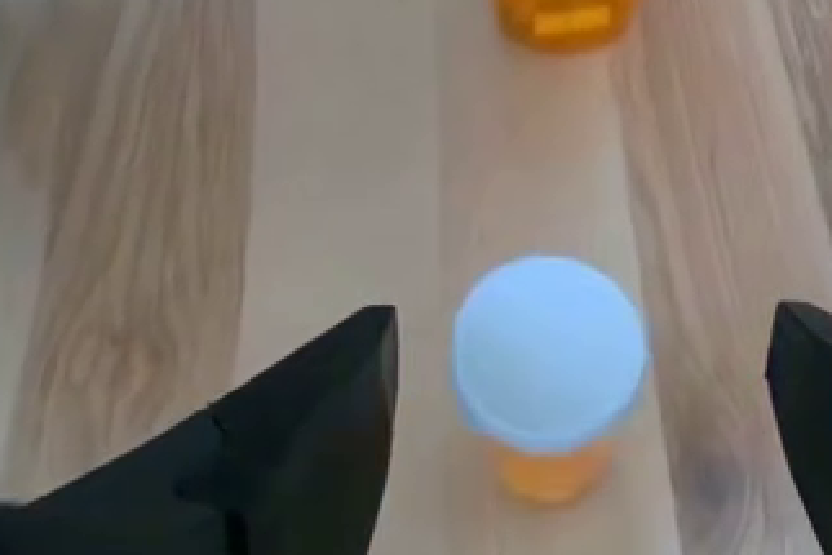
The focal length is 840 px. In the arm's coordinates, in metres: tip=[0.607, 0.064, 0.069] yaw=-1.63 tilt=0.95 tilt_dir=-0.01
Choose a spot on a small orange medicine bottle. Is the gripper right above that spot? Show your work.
Small orange medicine bottle: at (551, 383)
Spot straight below the gripper: (593, 350)
Error right in the image ~ -0.006 m
Error up in the image ~ -0.003 m
Image right, in the arm's axes = (cos(yaw), sin(yaw)) = (cos(-1.63), sin(-1.63)) = (-0.059, -0.998)
Image up, in the arm's axes = (-sin(yaw), cos(yaw)) = (0.998, -0.059)
Move = error right * image right + error up * image up = -0.006 * (-0.059, -0.998) + (-0.003) * (0.998, -0.059) = (-0.003, 0.006) m
Target = tip + move = (0.607, 0.064) + (-0.003, 0.006) = (0.604, 0.070) m
Length of the move = sqrt((-0.003)**2 + 0.006**2) = 0.007 m
Lined up (within 0.02 m)? 0.007 < 0.02, so yes
